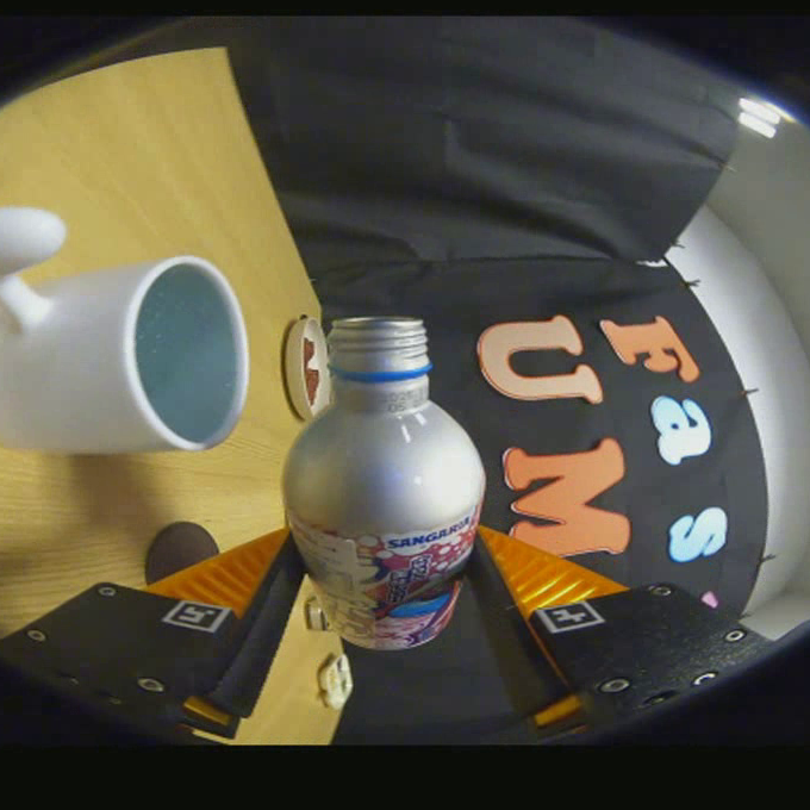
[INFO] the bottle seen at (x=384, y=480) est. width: 60 mm.
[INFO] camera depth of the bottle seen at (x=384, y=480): 100 mm.
